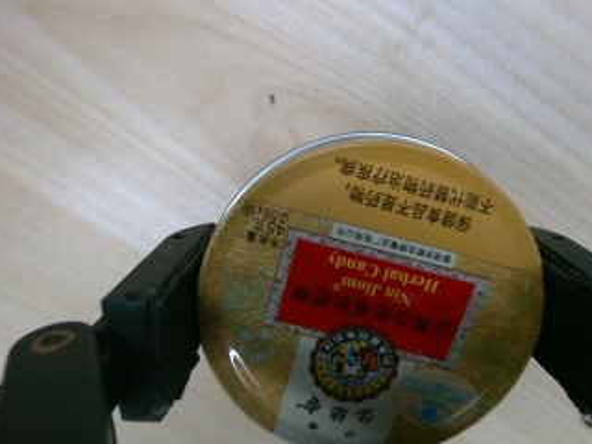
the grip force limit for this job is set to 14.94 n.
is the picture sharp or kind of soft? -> it's a bit soft and grainy, though the larger print is still readable.
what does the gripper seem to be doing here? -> grasping a candy tin
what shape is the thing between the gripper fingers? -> round, like a disc
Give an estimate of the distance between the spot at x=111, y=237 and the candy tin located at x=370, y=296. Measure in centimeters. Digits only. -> 11.1
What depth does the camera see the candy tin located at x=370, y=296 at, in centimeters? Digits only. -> 6.8
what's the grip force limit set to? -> the grip force limit is 14.94 n.
